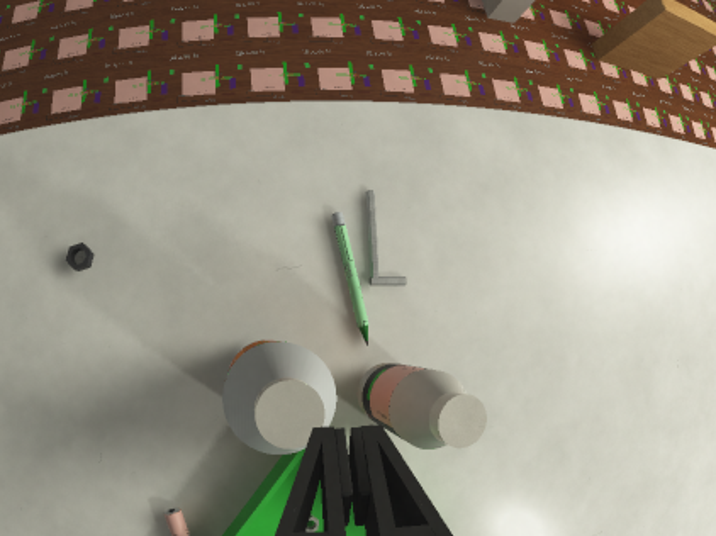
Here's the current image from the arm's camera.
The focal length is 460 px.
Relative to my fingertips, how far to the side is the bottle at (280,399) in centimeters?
1.6 centimeters left
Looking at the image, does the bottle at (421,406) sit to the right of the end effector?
yes
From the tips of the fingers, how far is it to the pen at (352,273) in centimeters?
27.6 centimeters
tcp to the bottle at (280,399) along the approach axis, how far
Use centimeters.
8.5 centimeters
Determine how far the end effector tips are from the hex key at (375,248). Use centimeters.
29.1 centimeters
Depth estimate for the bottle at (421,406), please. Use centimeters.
25.5 centimeters
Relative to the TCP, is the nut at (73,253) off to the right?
no
